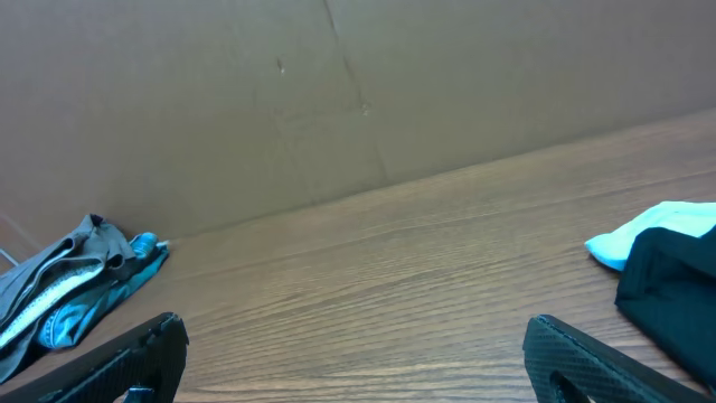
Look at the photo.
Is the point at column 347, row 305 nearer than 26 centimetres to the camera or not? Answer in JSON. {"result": false}
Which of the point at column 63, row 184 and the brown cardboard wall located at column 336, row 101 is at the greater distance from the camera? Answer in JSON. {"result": "point at column 63, row 184"}
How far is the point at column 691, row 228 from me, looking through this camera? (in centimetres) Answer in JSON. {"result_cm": 31.1}
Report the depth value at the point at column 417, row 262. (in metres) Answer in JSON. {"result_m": 0.432}
